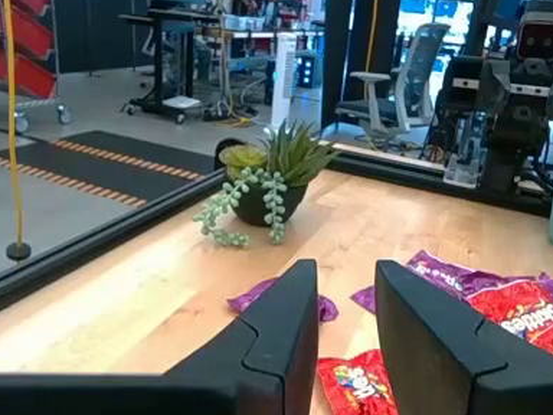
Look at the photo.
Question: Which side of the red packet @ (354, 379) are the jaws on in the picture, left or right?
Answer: left

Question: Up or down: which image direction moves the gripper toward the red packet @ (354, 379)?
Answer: down

